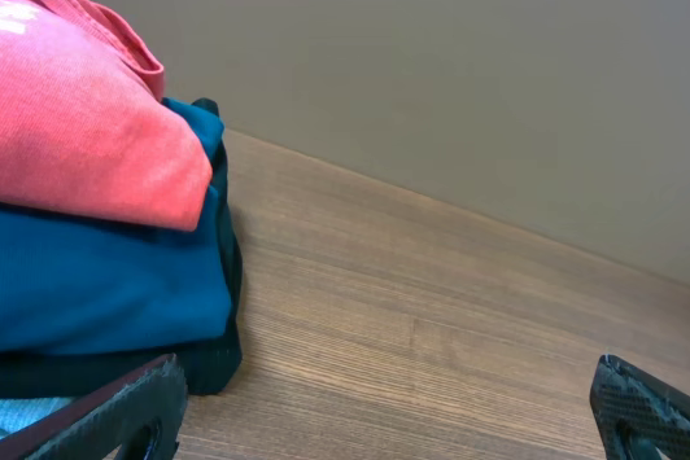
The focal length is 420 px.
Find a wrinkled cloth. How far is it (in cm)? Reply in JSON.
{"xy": [96, 285], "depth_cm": 18.4}
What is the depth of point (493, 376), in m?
0.357
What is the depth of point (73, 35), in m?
0.202
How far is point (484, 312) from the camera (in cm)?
43.1
